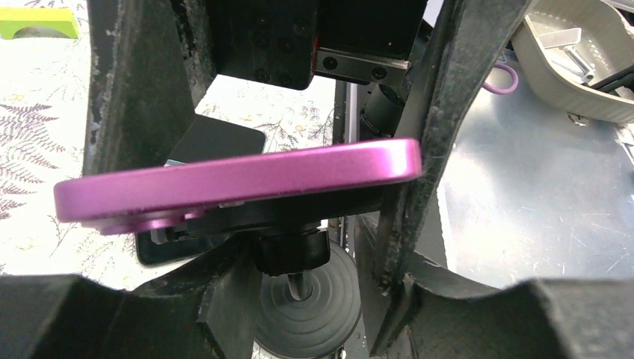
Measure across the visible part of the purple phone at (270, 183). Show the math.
Physical span ≈ 6.5 cm
Edge pixels: (56, 211), (421, 165)
Span in pixels = sqrt((421 - 56)^2 + (211 - 165)^2) = 368 px
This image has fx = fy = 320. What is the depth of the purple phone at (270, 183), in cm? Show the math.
Depth = focal length * physical span / span in pixels = 320 * 6.5 / 368 = 5.7 cm
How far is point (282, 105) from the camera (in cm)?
43.1
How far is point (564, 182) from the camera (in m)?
0.478
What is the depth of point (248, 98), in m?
0.423
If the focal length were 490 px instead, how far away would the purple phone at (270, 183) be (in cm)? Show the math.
Depth = focal length * physical span / span in pixels = 490 * 6.5 / 368 = 8.7 cm
